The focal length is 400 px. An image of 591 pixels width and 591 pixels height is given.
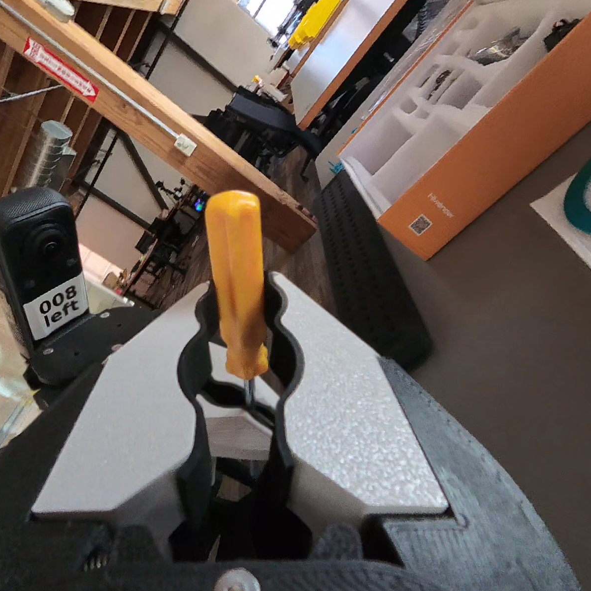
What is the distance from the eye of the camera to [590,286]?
335 mm

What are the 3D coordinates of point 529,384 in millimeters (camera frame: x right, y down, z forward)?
(171, 68, 323)

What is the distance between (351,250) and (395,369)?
55.2 centimetres

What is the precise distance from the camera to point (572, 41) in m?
0.403

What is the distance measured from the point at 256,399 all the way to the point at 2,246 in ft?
0.451

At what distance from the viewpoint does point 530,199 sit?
0.442 m

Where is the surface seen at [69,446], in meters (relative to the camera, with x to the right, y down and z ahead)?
(-0.042, 0.028, 0.068)

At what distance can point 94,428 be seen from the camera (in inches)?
2.81

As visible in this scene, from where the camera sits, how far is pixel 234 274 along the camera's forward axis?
12.6 cm

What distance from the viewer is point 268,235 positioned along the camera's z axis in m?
3.000

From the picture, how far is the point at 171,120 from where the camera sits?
251.8 cm

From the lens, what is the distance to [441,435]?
0.079 m

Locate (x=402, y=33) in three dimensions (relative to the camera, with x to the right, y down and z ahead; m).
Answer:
(0.323, -0.825, 1.374)

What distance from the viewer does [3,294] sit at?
193 millimetres

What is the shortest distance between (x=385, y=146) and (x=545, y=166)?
0.323m
